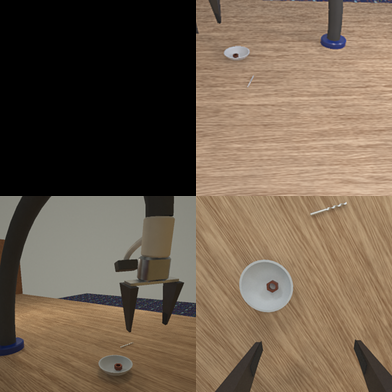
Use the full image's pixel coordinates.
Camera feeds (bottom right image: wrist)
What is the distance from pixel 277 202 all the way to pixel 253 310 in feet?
0.543

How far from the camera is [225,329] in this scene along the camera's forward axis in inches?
9.93

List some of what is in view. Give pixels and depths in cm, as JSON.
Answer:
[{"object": "nut", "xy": [269, 288], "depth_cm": 22.0}, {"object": "bowl", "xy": [258, 285], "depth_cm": 22.7}]

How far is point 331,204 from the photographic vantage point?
0.197 meters

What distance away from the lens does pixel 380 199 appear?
190 millimetres

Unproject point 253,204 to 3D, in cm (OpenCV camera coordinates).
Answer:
(-5.5, -12.4, 20.5)

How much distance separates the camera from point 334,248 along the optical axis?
0.210m

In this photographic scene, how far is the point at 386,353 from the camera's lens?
0.802ft

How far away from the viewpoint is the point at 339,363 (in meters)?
0.255

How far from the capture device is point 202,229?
21.8 cm

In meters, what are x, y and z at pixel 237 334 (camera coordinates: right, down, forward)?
(-0.093, 0.070, 0.253)

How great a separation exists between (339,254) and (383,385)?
176mm

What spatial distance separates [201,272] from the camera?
0.232 meters
